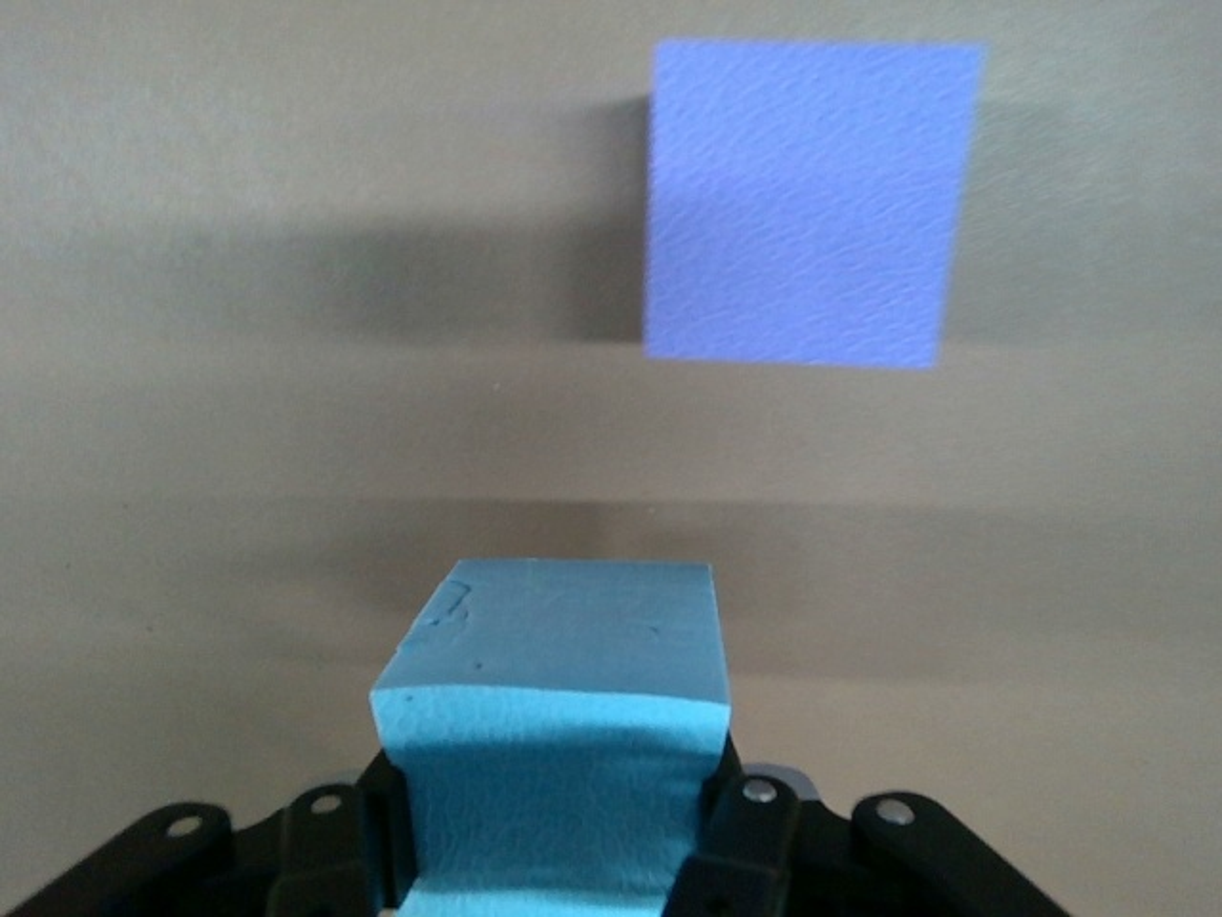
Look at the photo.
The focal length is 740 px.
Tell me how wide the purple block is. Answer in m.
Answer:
0.059m
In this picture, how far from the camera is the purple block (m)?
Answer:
0.140m
